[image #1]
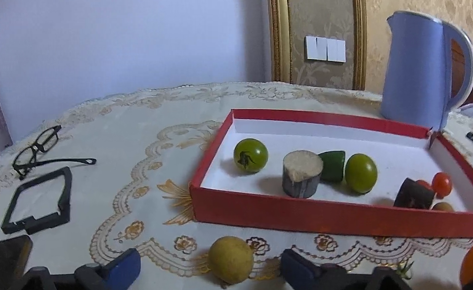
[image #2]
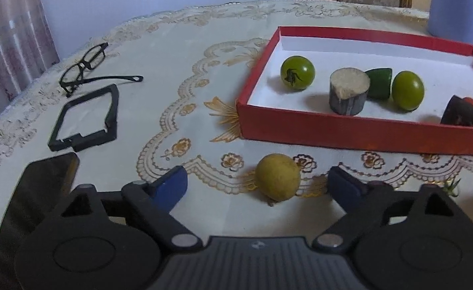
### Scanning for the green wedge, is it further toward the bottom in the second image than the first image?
no

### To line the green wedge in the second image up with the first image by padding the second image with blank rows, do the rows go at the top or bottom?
top

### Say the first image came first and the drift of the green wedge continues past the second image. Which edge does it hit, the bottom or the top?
the top

